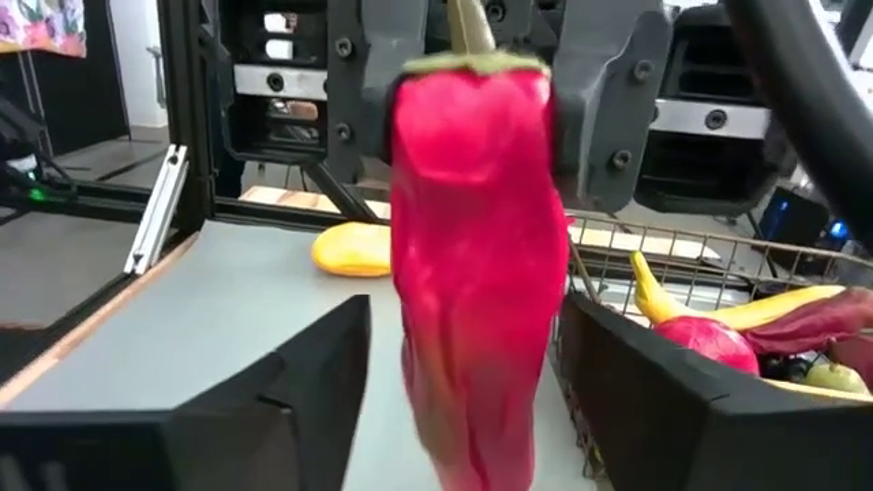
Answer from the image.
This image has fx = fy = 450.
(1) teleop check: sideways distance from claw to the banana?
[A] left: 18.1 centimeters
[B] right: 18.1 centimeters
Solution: [B]
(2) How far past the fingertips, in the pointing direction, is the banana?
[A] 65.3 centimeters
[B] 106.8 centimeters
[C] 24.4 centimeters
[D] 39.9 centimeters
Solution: [C]
